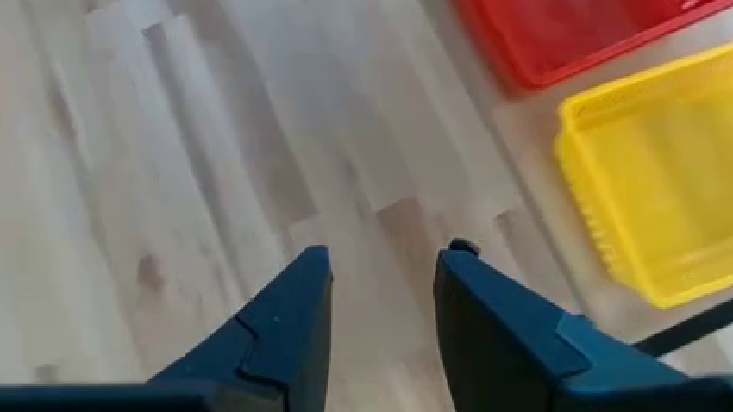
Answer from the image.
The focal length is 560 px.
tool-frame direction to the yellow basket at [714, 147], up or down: down
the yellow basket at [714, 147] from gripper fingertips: 32 centimeters
